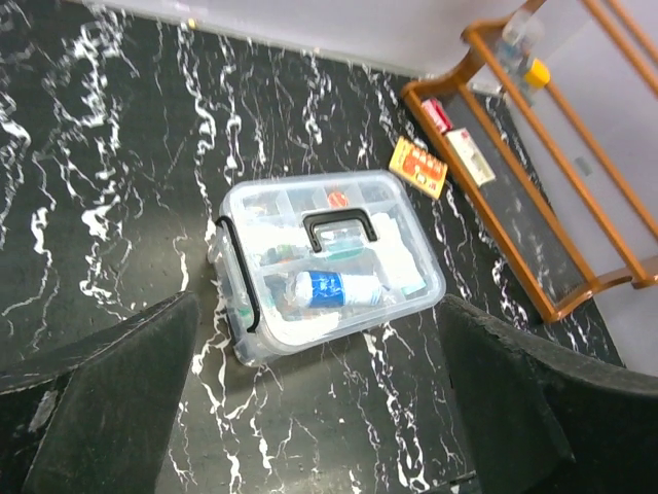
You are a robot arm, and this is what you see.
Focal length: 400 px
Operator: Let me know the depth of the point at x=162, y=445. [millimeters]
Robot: It's roughly 118 mm from the lens.
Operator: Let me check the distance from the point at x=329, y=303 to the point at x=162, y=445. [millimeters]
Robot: Close to 263 mm.
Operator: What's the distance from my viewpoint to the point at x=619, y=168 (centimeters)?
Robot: Maybe 77.5 cm.
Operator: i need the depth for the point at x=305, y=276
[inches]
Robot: That's 14.7 in.
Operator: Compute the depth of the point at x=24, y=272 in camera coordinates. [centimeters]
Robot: Approximately 39.4 cm.
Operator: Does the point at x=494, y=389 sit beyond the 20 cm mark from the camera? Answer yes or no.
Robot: no
